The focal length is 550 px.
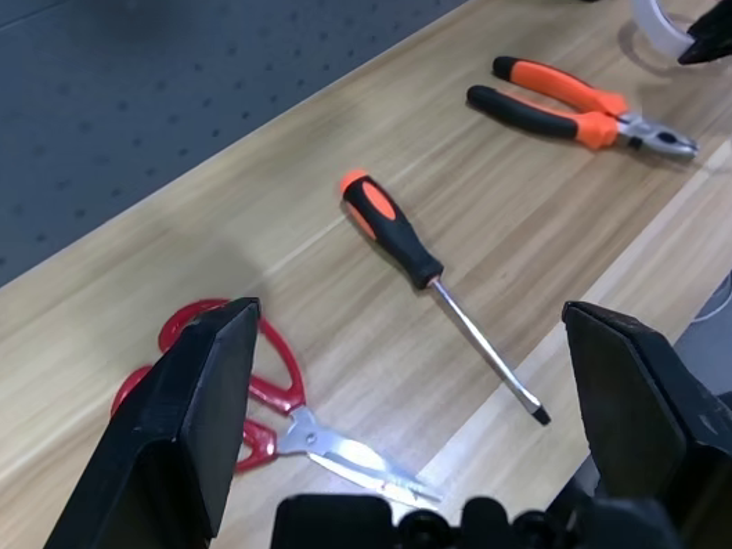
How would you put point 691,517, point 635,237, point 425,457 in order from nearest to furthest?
1. point 691,517
2. point 425,457
3. point 635,237

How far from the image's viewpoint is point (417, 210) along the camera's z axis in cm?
34.1

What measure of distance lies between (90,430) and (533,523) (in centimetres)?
25.9

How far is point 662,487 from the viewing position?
8.1 cm

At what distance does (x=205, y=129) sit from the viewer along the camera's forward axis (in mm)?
346

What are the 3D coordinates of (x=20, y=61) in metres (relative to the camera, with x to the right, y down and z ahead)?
(-0.155, -0.096, 0.247)

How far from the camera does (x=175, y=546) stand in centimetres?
8.5

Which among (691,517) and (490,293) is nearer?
(691,517)

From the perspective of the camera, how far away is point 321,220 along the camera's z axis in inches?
13.26

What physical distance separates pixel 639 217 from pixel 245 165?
0.254 meters

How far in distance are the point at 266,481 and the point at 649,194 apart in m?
0.290

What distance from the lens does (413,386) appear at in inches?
10.90

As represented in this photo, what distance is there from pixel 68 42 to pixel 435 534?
28.2 cm

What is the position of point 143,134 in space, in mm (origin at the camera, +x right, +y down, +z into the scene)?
(-128, -80, 316)

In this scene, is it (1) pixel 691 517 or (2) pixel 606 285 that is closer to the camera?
(1) pixel 691 517

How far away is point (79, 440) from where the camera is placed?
262mm

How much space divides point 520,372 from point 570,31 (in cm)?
31.3

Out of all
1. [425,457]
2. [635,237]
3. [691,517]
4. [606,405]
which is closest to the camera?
[691,517]

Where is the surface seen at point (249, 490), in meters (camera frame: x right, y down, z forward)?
(-0.054, 0.100, 0.248)

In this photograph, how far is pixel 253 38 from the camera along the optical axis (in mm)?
331

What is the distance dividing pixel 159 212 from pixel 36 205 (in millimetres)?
67

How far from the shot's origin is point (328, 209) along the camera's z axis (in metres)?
0.342

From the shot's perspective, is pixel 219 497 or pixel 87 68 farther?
pixel 87 68
